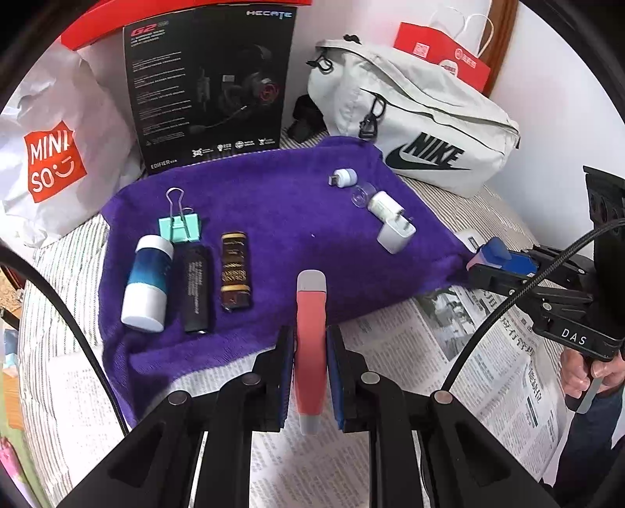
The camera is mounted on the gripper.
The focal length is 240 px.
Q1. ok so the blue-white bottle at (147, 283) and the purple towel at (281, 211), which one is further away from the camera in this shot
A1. The purple towel

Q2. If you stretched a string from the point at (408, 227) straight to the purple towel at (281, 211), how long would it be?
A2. ~13.4cm

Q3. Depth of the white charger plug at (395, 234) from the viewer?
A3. ~22.3cm

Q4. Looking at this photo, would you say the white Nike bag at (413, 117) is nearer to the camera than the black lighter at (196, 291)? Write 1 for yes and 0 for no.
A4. 0

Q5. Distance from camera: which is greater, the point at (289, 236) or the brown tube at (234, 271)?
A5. The point at (289, 236)

